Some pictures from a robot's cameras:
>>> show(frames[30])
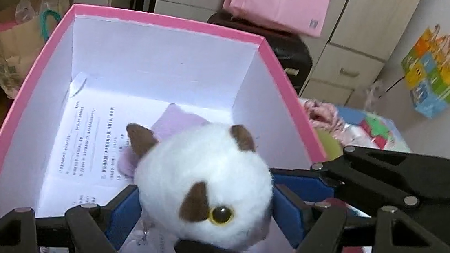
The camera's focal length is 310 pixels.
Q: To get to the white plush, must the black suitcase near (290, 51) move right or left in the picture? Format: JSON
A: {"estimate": "left"}
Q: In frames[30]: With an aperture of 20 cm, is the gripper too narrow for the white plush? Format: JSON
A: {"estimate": false}
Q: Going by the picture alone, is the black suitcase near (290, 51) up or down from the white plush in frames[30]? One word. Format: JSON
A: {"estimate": "up"}
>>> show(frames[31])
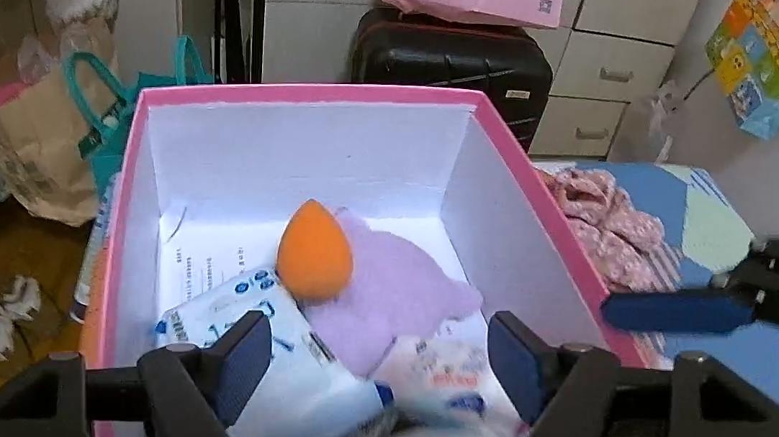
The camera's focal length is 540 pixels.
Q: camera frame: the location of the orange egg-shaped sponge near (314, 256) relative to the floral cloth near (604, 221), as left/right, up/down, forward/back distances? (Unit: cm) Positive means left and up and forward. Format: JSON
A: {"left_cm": 20.8, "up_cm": -1.2, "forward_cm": -10.9}
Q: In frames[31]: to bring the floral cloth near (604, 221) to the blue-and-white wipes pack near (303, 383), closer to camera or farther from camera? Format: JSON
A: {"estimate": "closer"}
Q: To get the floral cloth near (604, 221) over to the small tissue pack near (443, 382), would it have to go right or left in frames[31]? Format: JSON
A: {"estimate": "left"}
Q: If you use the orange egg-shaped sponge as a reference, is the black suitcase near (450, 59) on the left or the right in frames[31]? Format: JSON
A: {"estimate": "right"}
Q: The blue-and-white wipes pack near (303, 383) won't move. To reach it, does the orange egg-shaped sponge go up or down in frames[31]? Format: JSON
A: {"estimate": "down"}
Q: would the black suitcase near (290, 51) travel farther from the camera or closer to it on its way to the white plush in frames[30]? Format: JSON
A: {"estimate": "closer"}
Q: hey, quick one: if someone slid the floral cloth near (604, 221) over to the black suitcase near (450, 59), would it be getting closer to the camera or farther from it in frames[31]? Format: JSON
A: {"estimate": "farther"}
